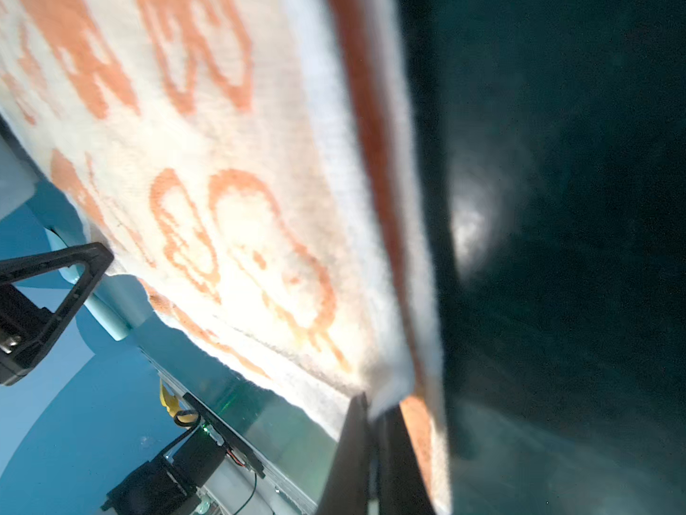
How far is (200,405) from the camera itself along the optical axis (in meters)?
0.526

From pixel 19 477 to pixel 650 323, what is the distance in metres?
0.927

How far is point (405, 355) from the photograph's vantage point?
0.082 metres

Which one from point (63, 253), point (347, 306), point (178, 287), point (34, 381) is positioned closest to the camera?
point (347, 306)

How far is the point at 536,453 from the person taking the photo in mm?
80

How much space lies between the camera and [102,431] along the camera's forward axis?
726 millimetres

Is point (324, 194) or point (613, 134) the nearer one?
point (613, 134)

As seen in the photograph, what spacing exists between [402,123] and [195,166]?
0.189ft

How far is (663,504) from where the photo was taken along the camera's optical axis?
0.064m

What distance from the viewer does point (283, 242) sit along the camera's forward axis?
84 mm

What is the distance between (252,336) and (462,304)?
0.330ft

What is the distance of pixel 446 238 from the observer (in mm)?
59

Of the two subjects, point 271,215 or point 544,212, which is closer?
point 544,212

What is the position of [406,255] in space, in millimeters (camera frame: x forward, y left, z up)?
(66, -14, 1)

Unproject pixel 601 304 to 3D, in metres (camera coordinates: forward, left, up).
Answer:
(0.049, -0.041, -0.007)

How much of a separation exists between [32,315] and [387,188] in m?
0.251

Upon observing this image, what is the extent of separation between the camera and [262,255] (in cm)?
9.5

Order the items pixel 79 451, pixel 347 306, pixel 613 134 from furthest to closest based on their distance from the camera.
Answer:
pixel 79 451
pixel 347 306
pixel 613 134

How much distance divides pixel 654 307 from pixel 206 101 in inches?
3.34

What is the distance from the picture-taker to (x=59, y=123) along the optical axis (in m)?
0.149

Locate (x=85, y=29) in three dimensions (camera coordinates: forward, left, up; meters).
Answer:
(0.080, 0.064, 0.054)

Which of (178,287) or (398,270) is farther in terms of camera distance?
(178,287)

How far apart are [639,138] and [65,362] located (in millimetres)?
858
